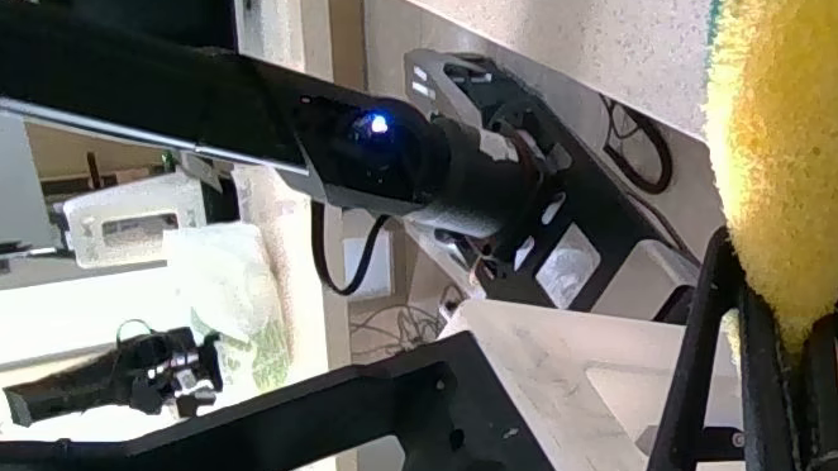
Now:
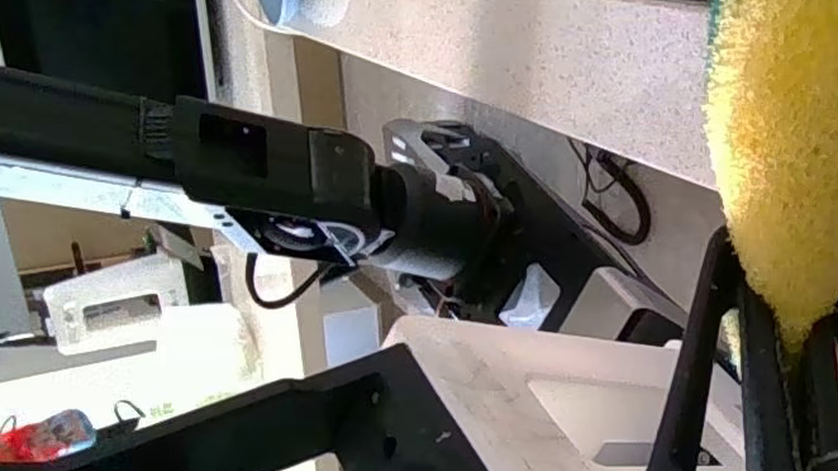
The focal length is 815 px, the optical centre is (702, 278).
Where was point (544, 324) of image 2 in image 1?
[583, 294]
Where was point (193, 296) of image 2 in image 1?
[210, 217]
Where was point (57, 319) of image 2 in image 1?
[77, 233]
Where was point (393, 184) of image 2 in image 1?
[437, 143]
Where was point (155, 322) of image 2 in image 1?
[171, 241]
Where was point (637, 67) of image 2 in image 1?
[702, 42]
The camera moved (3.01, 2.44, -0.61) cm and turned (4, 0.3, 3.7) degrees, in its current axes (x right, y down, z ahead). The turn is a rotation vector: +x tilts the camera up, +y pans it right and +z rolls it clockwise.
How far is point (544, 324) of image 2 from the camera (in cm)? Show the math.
Match in image 1: (583, 294)
Lens distortion: small
Corrected for the turn = (583, 294) rotated by (-4, -0.3, -3.7) degrees = (581, 359)
Shift in x = 581 − 544 = 37 px
Pixels from centre = 581 − 702 = -121 px
Depth = (focal length × move right − pixels from centre × move ahead) / shift = (815 × 3.01 − (-121) × (-0.61)) / 37 = (2453.15 − 73.81) / 37 = 2379.34 / 37 = 64.3 cm
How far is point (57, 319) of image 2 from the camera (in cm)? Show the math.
Match in image 1: (77, 233)
Lens distortion: too large to triangulate
Depth ≈ 170.6 cm
